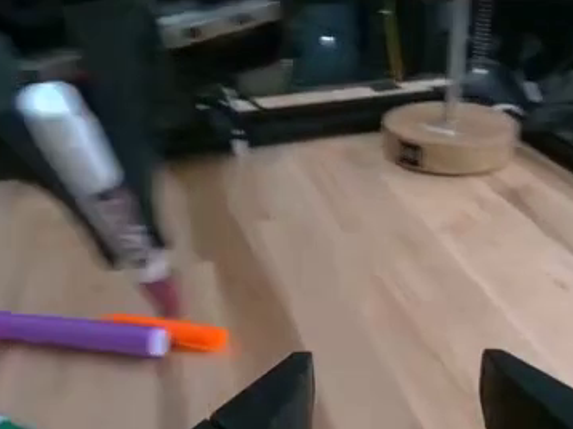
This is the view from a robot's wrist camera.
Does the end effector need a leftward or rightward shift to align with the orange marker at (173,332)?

left

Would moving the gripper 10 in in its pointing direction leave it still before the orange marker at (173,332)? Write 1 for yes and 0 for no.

0

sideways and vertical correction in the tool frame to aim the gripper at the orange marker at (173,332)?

left 4.8 in, then down 3.4 in

